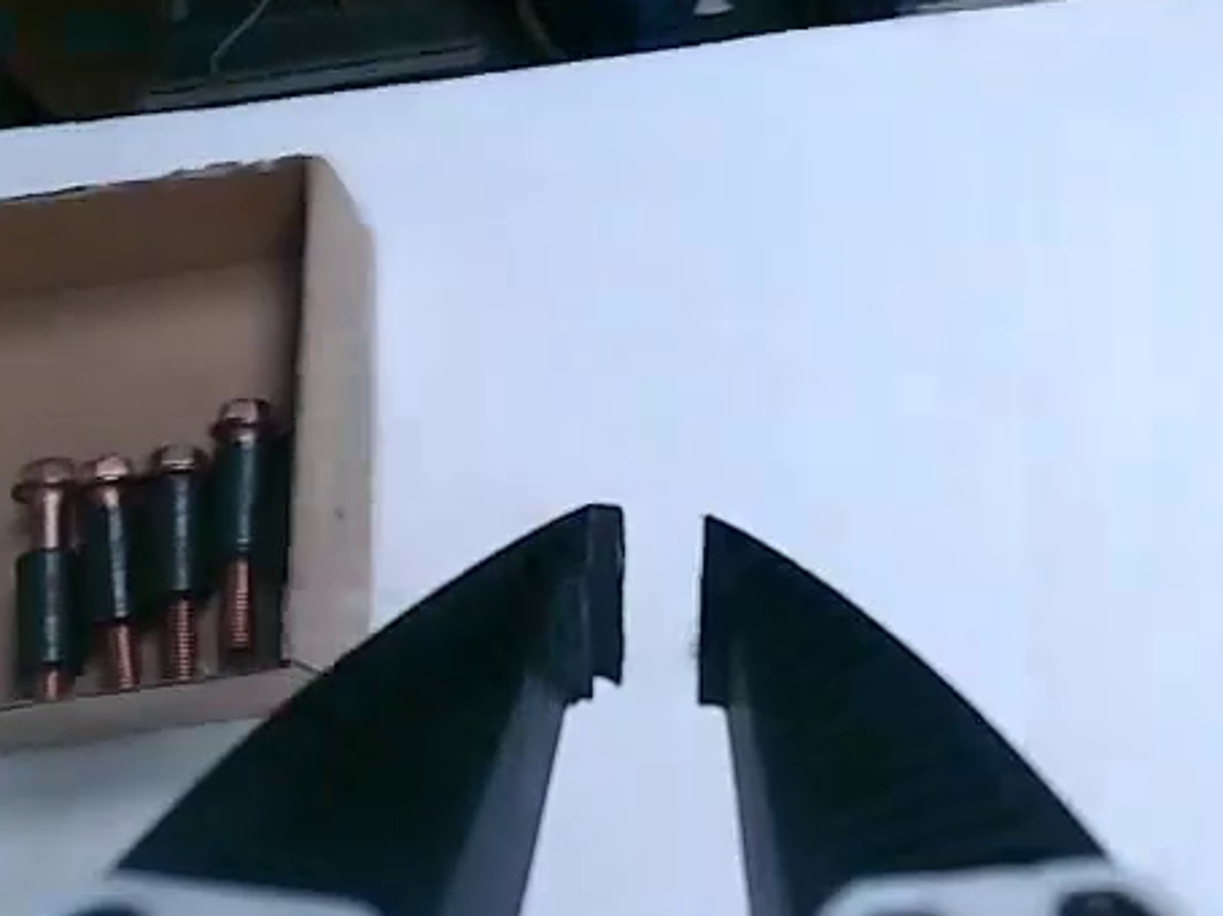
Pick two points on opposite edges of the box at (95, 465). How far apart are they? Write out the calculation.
Physical size: about 16.1 cm
Opposite edges: (95, 187), (95, 736)
Size in pixels = 736 - 187 = 549 px
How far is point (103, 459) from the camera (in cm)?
36.6
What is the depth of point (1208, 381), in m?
0.364
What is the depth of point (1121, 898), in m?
0.080
